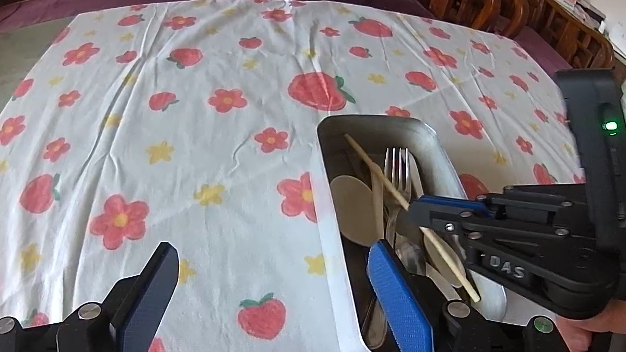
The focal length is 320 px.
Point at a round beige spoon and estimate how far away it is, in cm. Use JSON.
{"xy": [351, 200], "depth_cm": 25.5}
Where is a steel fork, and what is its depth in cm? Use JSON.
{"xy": [398, 163], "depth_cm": 28.1}
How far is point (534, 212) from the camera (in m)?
0.15
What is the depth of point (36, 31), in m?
0.50
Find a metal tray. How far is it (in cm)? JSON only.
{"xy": [330, 226], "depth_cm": 22.5}
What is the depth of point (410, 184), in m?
0.27
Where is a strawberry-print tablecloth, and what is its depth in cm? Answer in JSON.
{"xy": [171, 121], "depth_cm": 34.1}
